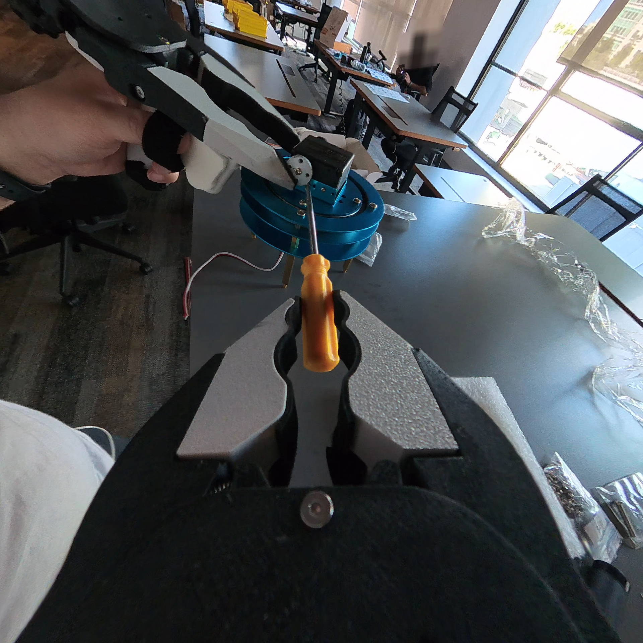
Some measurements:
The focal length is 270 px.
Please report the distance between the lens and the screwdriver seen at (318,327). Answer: Around 0.131 m
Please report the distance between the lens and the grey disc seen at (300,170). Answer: Around 0.193 m
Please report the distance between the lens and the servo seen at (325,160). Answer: Around 0.192 m
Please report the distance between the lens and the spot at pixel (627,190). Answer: Around 2.606 m
